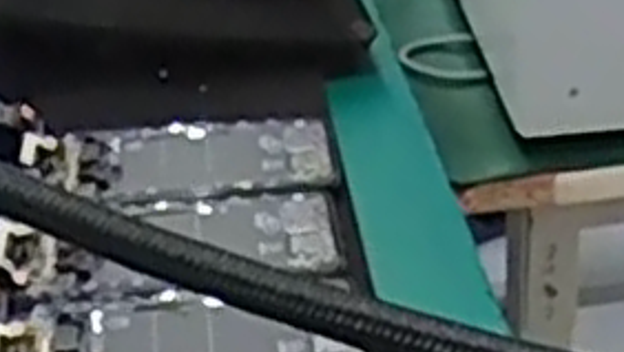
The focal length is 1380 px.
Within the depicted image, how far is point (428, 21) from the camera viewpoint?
3.467 ft

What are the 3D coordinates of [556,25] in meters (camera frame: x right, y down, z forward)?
(0.140, -0.086, 0.789)

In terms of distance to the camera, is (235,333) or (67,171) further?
(67,171)

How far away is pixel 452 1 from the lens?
3.343 ft

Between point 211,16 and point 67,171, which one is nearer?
point 67,171

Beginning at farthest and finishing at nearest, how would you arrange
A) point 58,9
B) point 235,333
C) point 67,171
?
point 58,9
point 67,171
point 235,333

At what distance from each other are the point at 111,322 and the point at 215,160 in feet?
0.506

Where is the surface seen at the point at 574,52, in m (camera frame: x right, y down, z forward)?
(0.151, -0.071, 0.794)

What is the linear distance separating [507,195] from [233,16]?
8.22 inches

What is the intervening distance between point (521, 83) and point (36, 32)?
0.295 metres

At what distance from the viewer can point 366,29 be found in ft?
2.891

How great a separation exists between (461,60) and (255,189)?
247 millimetres

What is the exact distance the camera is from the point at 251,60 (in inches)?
33.92

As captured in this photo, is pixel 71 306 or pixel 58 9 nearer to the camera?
pixel 71 306

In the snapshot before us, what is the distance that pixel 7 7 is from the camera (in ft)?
2.761

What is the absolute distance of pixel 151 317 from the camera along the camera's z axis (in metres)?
0.639

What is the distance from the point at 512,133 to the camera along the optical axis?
83.3cm

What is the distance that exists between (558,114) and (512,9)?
3.03 inches

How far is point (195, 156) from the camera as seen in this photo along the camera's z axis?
77.3 cm

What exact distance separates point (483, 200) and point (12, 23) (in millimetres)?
304

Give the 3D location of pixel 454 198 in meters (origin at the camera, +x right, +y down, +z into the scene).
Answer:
(0.080, 0.012, 0.769)

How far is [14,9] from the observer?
84.0cm

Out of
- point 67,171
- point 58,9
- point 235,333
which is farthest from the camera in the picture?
point 58,9
